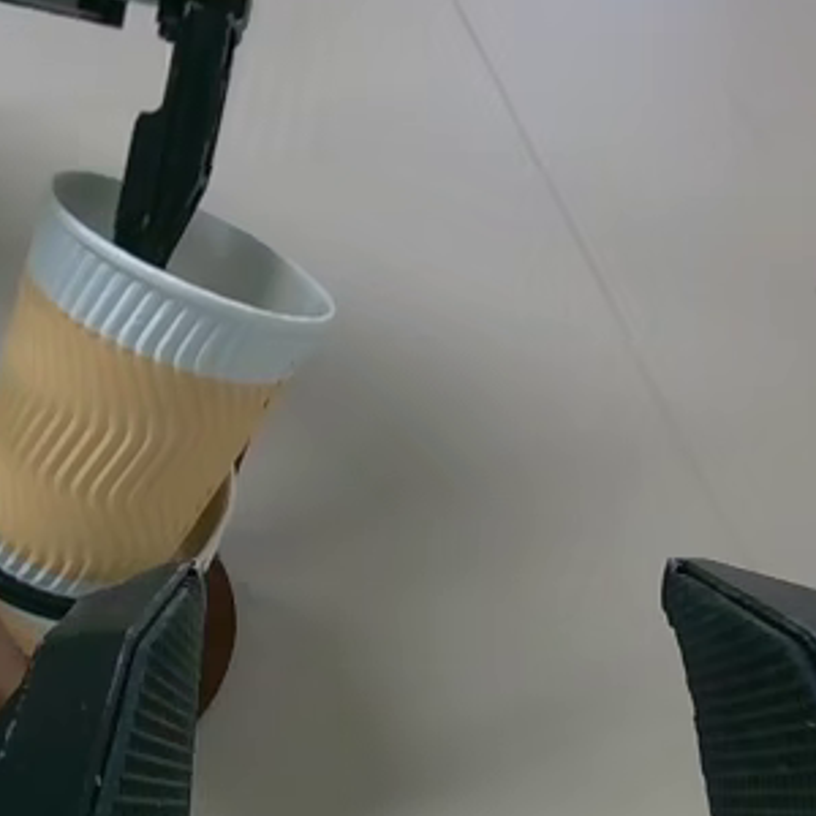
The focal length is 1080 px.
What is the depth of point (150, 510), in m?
0.257
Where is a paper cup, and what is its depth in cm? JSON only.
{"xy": [142, 374], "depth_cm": 23.4}
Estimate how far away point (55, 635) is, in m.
0.082
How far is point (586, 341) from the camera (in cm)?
48.5
